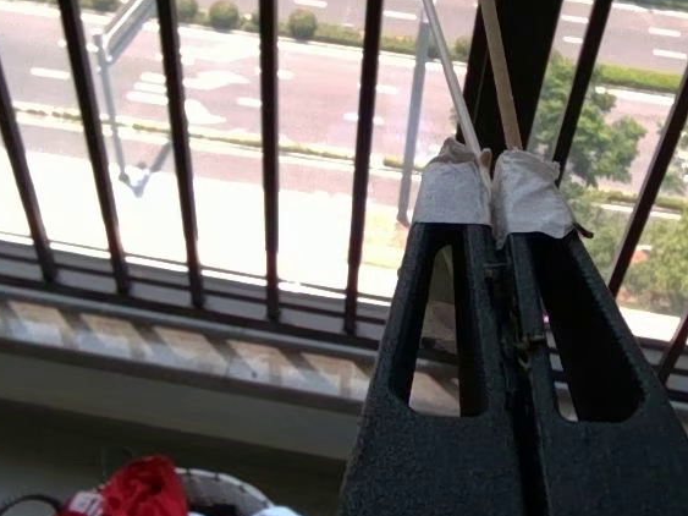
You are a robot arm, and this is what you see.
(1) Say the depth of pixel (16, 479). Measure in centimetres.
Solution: 147 cm
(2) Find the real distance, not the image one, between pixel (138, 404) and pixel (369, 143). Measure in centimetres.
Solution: 67 cm
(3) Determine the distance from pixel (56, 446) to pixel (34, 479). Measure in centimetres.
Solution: 7 cm
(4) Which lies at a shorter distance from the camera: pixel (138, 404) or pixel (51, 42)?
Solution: pixel (51, 42)
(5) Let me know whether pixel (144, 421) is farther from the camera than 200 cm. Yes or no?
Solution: no
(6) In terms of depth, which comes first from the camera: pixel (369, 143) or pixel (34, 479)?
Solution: pixel (369, 143)
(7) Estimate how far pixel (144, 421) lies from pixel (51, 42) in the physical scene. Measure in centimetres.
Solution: 69 cm
